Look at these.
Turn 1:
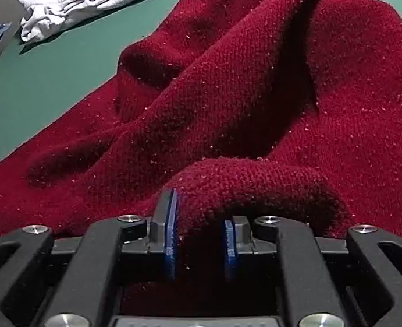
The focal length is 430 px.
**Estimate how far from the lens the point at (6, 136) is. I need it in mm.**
452

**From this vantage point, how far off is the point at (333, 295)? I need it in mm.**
70

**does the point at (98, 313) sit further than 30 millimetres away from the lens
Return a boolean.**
True

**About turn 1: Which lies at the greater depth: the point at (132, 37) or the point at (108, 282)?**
point at (132, 37)

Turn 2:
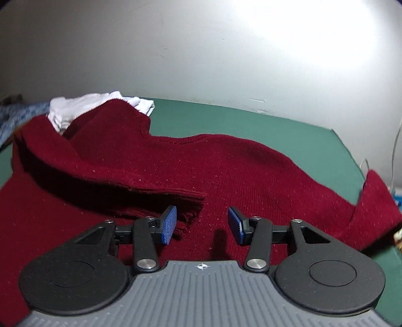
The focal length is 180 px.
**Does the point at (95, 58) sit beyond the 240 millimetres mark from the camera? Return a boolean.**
True

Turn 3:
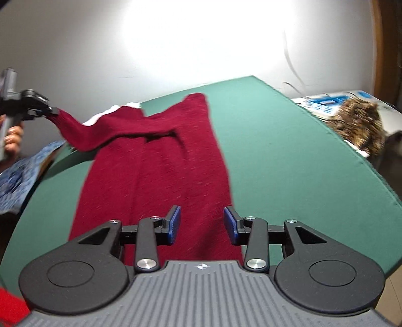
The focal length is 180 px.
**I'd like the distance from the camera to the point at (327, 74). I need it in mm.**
762

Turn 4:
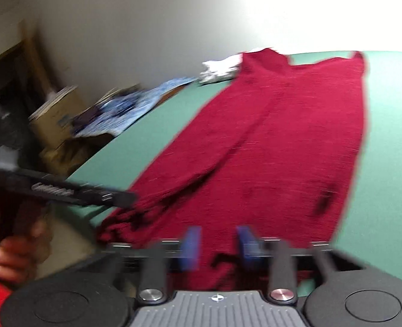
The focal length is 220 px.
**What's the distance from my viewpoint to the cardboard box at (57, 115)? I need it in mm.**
1116

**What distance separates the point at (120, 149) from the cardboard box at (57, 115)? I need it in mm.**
997

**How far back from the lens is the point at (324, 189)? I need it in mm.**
158

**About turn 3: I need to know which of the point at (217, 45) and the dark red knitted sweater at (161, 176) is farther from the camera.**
point at (217, 45)

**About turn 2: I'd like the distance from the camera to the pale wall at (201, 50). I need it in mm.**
404

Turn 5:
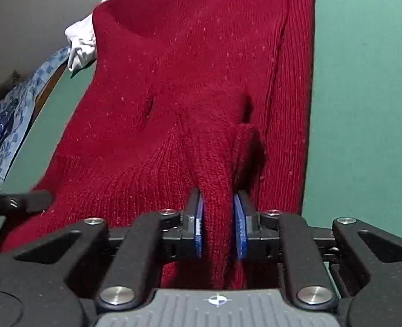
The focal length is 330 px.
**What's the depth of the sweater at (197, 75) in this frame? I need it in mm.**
238

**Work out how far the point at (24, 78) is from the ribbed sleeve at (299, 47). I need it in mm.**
1111

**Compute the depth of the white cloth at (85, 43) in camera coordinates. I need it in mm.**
506

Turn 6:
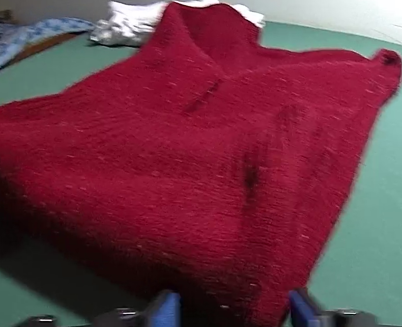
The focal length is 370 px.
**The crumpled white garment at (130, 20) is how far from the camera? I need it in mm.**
560

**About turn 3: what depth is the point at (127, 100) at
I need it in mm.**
720

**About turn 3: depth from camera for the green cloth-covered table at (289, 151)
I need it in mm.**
291

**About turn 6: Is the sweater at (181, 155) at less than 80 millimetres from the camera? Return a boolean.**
False

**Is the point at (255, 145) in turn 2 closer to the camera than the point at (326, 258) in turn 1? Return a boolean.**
False

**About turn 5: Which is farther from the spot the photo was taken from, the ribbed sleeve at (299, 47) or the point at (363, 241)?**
ribbed sleeve at (299, 47)

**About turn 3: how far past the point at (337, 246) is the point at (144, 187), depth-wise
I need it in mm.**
215

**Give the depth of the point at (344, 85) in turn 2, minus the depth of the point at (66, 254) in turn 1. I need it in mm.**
281

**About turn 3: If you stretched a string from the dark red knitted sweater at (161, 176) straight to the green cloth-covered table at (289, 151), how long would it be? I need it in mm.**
211

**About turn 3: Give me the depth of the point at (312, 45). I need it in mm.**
670

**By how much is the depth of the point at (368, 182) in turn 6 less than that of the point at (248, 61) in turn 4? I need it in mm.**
217

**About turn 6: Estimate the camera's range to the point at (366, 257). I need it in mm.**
188

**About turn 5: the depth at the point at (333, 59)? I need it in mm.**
195

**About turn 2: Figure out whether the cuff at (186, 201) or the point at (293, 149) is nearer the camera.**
cuff at (186, 201)

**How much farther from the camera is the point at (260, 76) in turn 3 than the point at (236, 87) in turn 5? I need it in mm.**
549

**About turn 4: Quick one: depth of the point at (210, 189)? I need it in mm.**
197

